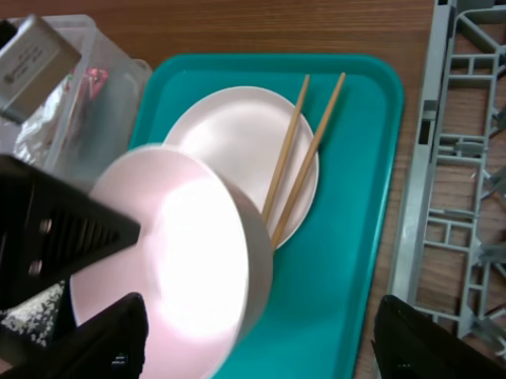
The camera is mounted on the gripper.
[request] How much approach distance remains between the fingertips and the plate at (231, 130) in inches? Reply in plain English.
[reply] Only counting the approach direction, the plate at (231, 130) is forward of the fingertip plane by 11.6 inches.
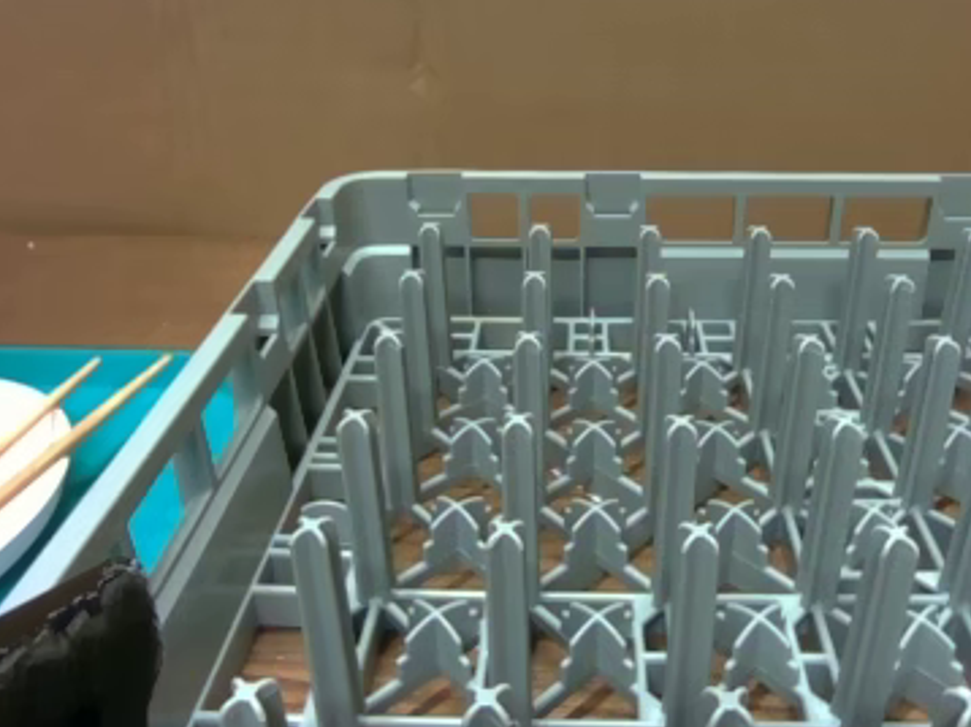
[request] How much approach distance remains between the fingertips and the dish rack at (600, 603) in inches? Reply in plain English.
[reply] Only counting the approach direction, the dish rack at (600, 603) is forward of the fingertip plane by 6.5 inches.
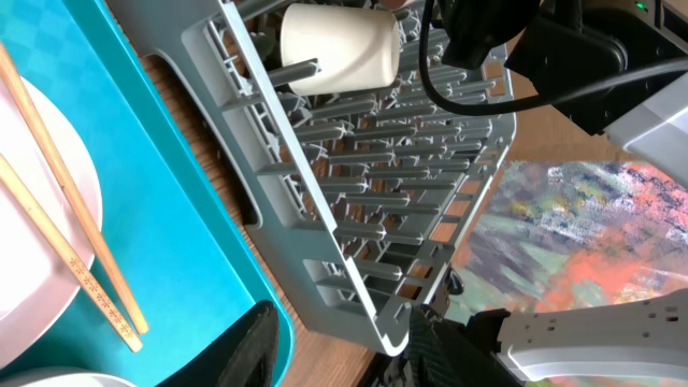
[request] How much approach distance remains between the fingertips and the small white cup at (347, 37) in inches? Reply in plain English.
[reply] Only counting the approach direction, the small white cup at (347, 37) is forward of the fingertip plane by 8.6 inches.
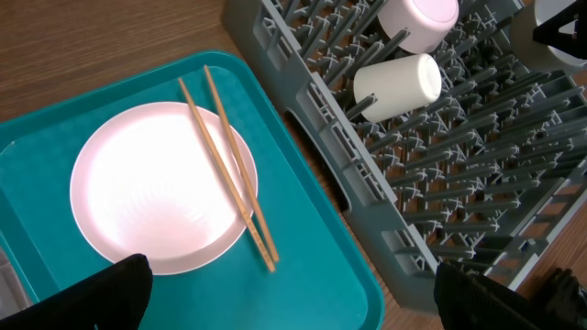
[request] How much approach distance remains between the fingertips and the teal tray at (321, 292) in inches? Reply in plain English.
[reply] Only counting the approach direction, the teal tray at (321, 292) is forward of the fingertip plane by 7.4 inches.
